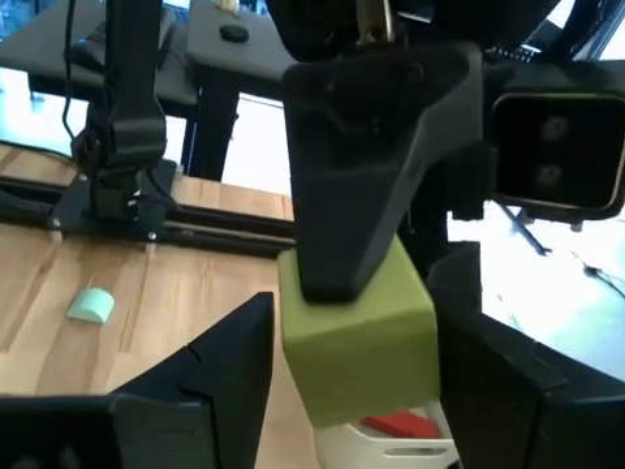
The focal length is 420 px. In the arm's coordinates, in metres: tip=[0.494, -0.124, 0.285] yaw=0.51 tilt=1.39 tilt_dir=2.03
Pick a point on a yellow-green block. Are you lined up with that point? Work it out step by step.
Yellow-green block: at (360, 345)
Going straight down, the gripper lands at: (352, 306)
Error right in the picture ≈ -0.003 m
Error up in the picture ≈ -0.021 m
Picture right, in the arm's axes = (cos(yaw), sin(yaw)) = (cos(0.51), sin(0.51)) = (0.873, 0.488)
Picture up, in the arm's axes = (-sin(yaw), cos(yaw)) = (-0.488, 0.873)
Move = error right * picture right + error up * picture up = -0.003 * (0.873, 0.488) + (-0.021) * (-0.488, 0.873) = (0.008, -0.020) m
New position = tip + move = (0.494, -0.124) + (0.008, -0.020) = (0.502, -0.144) m
Length of the move = sqrt(0.008^2 + (-0.020)^2) = 0.022 m
Lined up (within 0.02 m)? 0.022 >= 0.02, so no
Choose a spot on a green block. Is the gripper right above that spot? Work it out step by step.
Green block: at (90, 308)
Going straight down, the gripper lands at: (352, 306)
Error right in the picture ≈ -0.165 m
Error up in the picture ≈ 0.244 m
Picture right, in the arm's axes = (cos(yaw), sin(yaw)) = (cos(0.51), sin(0.51)) = (0.873, 0.488)
Picture up, in the arm's axes = (-sin(yaw), cos(yaw)) = (-0.488, 0.873)
Move = error right * picture right + error up * picture up = -0.165 * (0.873, 0.488) + 0.244 * (-0.488, 0.873) = (-0.263, 0.132) m
New position = tip + move = (0.494, -0.124) + (-0.263, 0.132) = (0.231, 0.008) m
Length of the move = sqrt((-0.263)^2 + 0.132^2) = 0.294 m
Lined up (within 0.02 m)? 0.294 >= 0.02, so no
